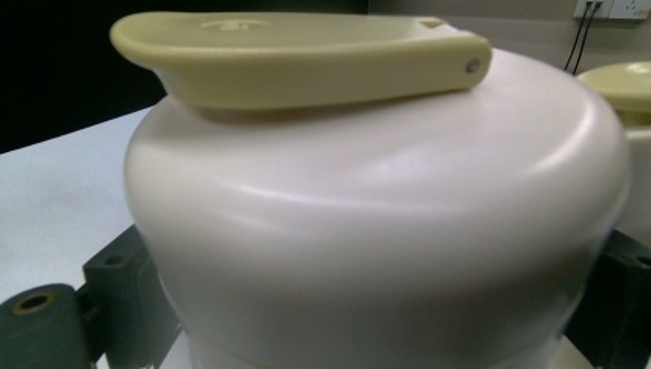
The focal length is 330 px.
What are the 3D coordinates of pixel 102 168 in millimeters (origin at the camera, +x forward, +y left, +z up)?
(280, 188, 13)

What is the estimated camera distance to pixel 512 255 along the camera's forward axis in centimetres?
4.5

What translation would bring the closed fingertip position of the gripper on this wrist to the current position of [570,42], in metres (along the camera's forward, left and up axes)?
(0.986, -0.805, 0.476)

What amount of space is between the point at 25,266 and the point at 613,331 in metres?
0.261

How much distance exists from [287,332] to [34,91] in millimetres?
730

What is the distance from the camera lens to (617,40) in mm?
1024

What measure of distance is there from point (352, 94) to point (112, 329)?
0.067 m

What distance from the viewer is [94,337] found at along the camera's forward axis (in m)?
0.065

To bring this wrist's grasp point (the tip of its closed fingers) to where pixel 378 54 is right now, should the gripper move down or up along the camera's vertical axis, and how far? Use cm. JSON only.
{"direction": "up", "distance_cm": 2.9}

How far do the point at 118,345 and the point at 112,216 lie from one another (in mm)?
184

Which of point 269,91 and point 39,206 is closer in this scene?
point 269,91

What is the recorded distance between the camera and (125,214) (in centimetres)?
22.3

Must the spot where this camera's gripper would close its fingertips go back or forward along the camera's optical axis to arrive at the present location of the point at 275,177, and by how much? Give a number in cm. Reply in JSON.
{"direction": "back", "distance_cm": 6.2}

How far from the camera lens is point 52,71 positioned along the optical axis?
0.571m

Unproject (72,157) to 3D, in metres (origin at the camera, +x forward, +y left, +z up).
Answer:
(0.300, 0.229, 0.024)

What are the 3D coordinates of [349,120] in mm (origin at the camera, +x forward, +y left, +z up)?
(62, -4, 12)

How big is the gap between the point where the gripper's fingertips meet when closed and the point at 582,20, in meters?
1.343

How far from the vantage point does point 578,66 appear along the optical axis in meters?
1.118

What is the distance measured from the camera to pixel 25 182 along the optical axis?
270mm

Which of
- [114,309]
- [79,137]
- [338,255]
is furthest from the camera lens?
[79,137]

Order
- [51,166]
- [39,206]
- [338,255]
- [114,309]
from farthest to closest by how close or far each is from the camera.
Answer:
[51,166], [39,206], [114,309], [338,255]

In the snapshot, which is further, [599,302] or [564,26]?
[564,26]

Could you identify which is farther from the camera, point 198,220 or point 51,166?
point 51,166

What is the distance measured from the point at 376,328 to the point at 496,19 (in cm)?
142.2

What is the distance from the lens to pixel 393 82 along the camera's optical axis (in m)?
0.061

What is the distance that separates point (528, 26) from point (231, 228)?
1417 millimetres

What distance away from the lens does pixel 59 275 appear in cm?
18.2
